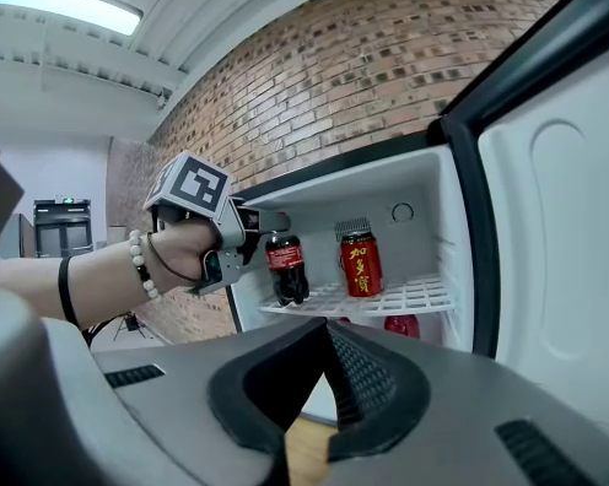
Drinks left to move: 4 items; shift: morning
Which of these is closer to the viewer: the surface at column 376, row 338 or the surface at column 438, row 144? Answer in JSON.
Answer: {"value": "surface at column 376, row 338"}
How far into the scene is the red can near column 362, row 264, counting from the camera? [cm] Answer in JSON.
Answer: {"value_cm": 29.0}
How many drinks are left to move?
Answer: There are 4 items left to move.
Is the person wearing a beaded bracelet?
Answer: Yes, a white one.
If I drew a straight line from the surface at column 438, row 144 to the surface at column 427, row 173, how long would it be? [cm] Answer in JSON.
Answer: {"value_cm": 5.7}
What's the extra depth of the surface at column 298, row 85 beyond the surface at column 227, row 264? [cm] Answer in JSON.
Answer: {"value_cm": 42.1}
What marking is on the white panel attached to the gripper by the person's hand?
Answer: It has a blocky black-and-white square marker on it.
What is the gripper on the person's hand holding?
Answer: It is holding a dark bottle with a red label by its top.
